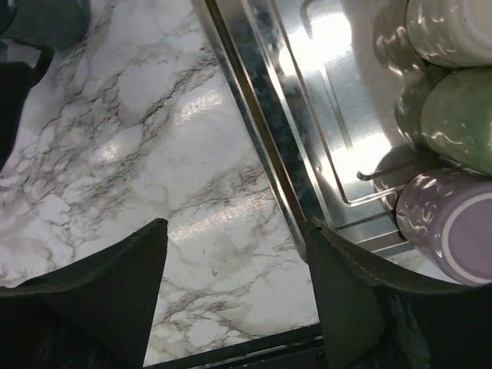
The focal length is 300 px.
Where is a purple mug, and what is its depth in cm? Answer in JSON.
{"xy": [444, 205], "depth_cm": 22.5}
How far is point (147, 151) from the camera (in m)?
0.328
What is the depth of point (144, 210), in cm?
35.1
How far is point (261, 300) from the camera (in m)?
0.371
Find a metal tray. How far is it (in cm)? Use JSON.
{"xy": [330, 84], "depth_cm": 28.3}
